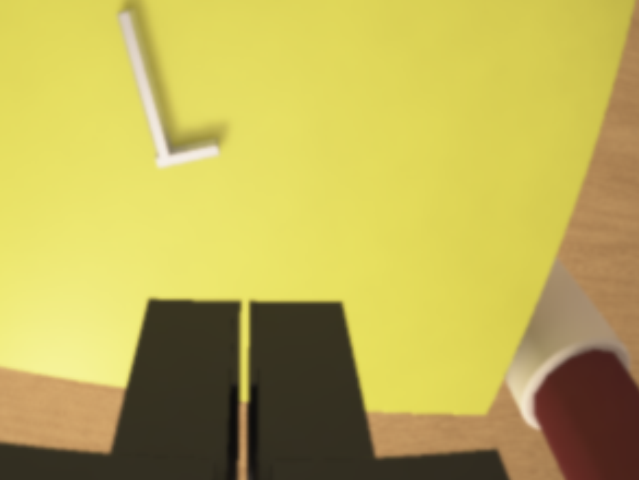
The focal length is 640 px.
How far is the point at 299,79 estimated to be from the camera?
1.053 ft

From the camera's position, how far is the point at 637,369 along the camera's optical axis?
1474 millimetres

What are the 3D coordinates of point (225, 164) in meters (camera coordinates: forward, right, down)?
(0.340, -0.051, -0.041)

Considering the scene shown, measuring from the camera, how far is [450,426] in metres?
1.47

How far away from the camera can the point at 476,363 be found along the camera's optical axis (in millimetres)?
433

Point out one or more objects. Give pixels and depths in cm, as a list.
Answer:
- hex key (153, 103): 31.0 cm

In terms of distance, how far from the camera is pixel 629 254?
4.221 feet

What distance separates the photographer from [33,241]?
350mm

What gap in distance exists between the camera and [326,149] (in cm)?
34.2

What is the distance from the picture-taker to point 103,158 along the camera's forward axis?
330 mm
